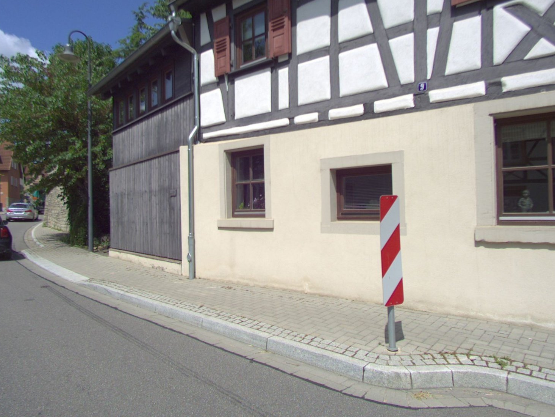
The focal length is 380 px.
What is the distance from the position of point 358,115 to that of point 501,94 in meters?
1.72

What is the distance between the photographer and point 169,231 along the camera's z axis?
790cm

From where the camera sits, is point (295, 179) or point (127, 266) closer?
point (295, 179)

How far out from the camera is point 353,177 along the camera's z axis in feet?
17.9

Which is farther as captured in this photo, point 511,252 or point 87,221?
point 87,221

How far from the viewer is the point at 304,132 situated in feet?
18.7

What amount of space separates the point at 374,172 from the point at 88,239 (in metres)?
11.5

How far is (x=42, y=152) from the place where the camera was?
1335 centimetres

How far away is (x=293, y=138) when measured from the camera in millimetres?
5866

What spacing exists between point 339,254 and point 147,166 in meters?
5.41

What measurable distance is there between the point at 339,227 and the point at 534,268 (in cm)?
222

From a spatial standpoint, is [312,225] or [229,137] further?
[229,137]

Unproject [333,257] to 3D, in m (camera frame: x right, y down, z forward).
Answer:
(0.78, 0.67, 5.43)

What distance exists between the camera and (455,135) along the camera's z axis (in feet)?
14.8

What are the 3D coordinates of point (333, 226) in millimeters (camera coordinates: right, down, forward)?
(791, 242, 5434)

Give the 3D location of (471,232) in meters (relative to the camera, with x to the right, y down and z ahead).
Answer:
(2.20, 0.27, 4.45)

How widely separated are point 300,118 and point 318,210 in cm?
149

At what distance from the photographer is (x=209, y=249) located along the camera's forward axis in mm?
6999

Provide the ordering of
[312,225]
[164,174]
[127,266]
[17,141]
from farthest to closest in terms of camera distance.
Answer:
1. [17,141]
2. [127,266]
3. [164,174]
4. [312,225]

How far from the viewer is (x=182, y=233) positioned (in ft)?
24.3

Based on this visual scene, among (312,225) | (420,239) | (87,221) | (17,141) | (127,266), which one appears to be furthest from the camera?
(87,221)

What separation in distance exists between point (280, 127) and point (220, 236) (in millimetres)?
2158

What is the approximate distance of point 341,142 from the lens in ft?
17.5
